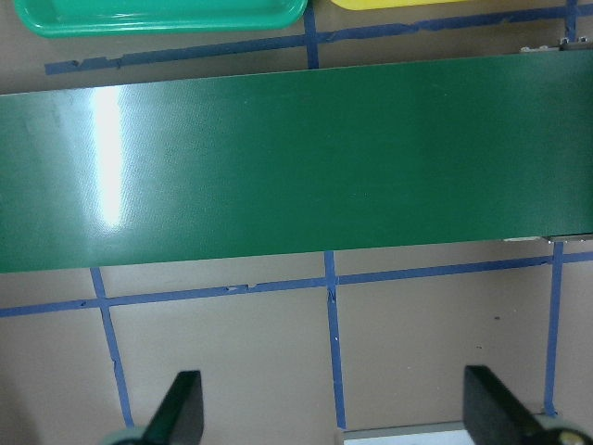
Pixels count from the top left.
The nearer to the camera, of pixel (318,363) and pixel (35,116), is pixel (35,116).
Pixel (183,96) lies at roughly 341mm from the camera.
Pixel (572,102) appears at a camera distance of 341mm.
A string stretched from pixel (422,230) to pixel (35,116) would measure 329mm.
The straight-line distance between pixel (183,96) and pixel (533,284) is 394mm.
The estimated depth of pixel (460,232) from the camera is 365mm.
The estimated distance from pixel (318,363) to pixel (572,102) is 349mm.
